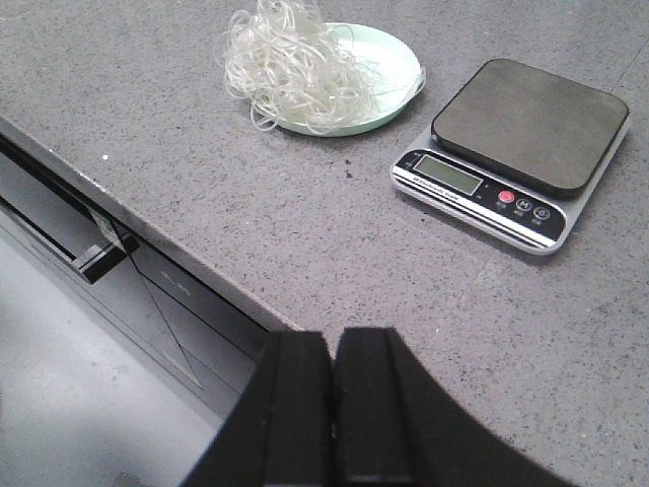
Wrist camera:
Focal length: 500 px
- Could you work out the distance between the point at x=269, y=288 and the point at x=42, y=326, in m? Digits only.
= 1.198
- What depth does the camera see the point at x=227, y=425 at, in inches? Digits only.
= 3.1
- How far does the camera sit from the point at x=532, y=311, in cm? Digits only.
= 36.2
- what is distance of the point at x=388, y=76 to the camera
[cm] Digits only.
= 53.4
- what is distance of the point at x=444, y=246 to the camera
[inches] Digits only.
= 15.7
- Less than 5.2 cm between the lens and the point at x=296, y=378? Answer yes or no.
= no
